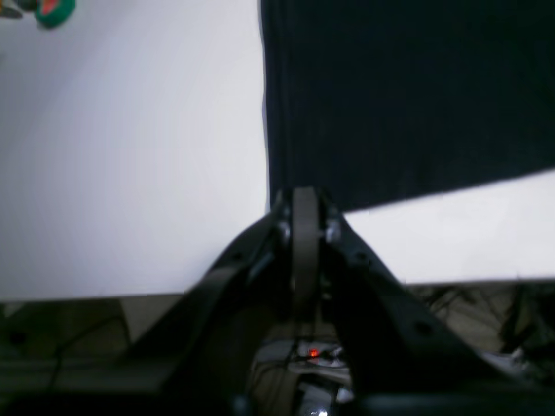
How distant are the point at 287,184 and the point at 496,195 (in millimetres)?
121

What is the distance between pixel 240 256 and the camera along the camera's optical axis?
0.09 meters

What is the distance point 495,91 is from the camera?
16.8 cm

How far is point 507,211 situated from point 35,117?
50.6cm

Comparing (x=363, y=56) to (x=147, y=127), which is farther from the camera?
(x=147, y=127)

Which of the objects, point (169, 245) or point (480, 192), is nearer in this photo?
point (480, 192)

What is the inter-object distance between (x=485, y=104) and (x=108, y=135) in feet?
1.08

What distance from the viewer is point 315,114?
0.728 ft

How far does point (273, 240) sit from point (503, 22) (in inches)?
8.00

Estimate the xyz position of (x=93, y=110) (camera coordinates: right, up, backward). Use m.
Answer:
(-0.200, 0.107, -0.360)

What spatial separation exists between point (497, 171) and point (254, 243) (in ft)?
0.46

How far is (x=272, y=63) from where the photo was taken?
0.854ft

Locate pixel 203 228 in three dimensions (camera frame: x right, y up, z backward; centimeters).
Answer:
(-5.3, -1.5, -23.1)

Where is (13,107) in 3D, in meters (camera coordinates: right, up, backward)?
(-0.358, 0.136, -0.450)

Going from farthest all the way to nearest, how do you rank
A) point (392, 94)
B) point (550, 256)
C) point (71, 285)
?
point (71, 285), point (392, 94), point (550, 256)

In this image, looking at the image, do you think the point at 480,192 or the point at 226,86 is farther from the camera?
the point at 226,86

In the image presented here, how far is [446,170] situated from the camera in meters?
0.17

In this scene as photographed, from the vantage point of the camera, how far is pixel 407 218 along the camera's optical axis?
167 millimetres

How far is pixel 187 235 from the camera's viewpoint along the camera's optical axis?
23.6 cm

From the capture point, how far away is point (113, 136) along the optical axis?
0.33 metres

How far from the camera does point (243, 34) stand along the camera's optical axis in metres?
0.29

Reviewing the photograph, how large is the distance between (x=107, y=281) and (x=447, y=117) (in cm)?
27.0

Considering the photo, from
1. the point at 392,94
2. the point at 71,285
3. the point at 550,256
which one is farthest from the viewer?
the point at 71,285
